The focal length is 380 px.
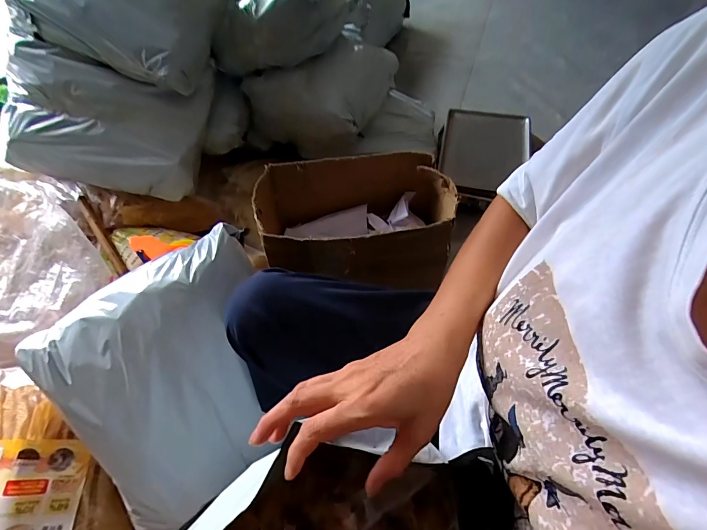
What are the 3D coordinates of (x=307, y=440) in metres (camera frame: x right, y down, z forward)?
(-0.032, 0.122, 0.263)

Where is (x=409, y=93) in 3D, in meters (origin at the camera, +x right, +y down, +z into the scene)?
(0.195, -0.600, 1.325)

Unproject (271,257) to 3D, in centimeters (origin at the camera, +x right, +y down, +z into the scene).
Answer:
(-15.7, -1.4, 72.2)

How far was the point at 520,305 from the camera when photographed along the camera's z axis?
27.4cm

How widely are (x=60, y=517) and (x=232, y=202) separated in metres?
0.701

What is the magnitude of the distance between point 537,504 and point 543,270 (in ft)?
0.491

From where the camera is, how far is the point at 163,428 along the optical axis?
58.5 centimetres

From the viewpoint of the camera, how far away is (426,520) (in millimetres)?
347

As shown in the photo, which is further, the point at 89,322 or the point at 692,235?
the point at 89,322

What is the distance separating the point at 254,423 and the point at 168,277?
10.83 inches

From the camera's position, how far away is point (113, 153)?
2.729ft

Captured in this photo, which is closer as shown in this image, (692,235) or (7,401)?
(692,235)

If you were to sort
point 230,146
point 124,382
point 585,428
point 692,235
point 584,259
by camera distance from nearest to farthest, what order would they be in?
1. point 692,235
2. point 585,428
3. point 584,259
4. point 124,382
5. point 230,146

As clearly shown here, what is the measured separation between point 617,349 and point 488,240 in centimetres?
19.7

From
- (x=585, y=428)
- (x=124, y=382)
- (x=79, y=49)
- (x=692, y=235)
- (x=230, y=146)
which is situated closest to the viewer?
(x=692, y=235)

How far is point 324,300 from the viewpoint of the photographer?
451 millimetres

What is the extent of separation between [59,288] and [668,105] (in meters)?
0.951

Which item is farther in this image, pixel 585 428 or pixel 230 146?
pixel 230 146

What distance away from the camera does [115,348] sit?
1.847ft

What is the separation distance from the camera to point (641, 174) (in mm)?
213

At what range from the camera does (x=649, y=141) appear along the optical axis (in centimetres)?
22.1

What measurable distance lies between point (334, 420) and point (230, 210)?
835 mm

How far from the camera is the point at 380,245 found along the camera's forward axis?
65.6cm
